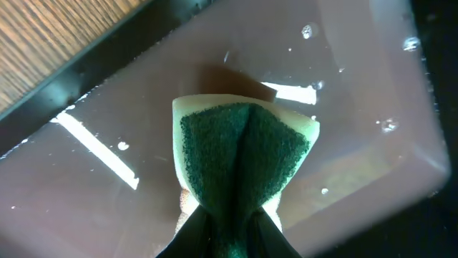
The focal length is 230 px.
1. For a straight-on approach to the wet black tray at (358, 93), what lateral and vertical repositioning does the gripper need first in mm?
Adjust 67 millimeters right and 37 millimeters up.
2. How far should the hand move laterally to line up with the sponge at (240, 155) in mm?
Something like 5 millimeters right.
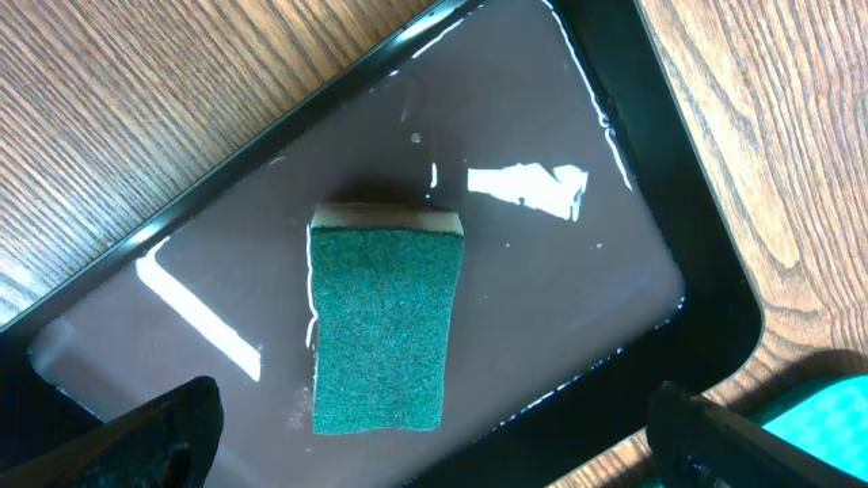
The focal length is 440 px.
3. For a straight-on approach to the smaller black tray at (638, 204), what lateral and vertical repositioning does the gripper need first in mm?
Adjust 90 millimeters right and 4 millimeters up.
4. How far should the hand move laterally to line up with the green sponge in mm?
Something like 18 millimeters left.
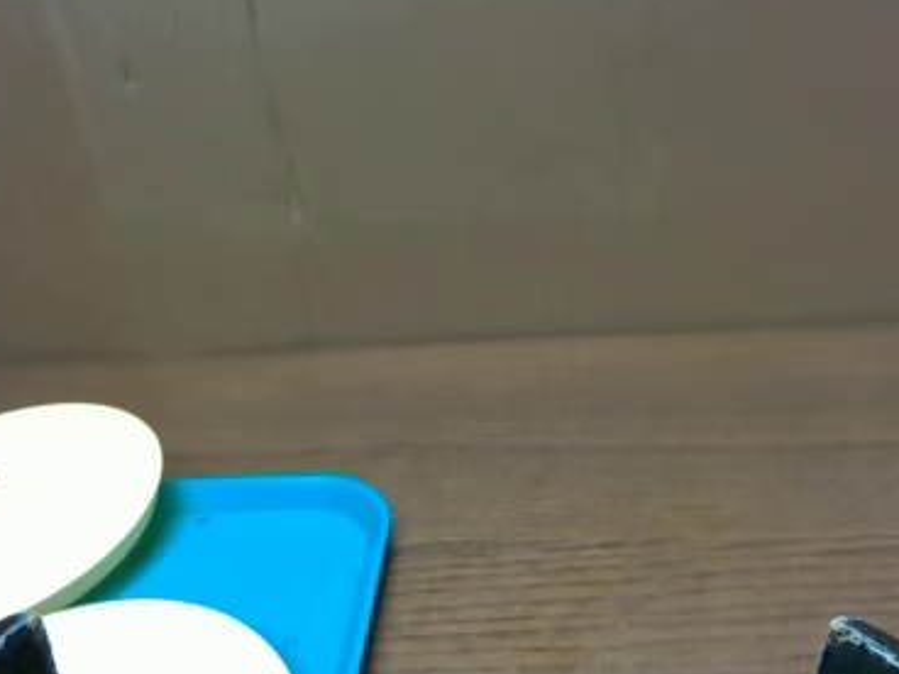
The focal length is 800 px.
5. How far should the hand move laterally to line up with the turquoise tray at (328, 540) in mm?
Something like 54 millimeters left.
